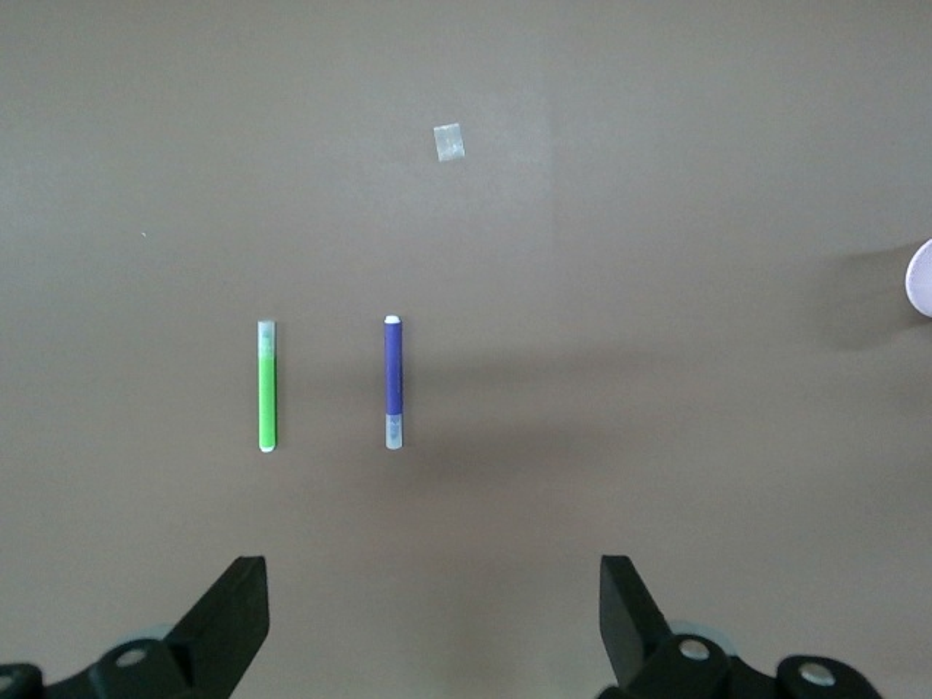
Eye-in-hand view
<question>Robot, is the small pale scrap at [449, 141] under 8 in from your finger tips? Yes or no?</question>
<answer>No.</answer>
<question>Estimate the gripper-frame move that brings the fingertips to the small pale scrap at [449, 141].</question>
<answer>Left by 0.4 in / up by 8.9 in / forward by 14.5 in.</answer>
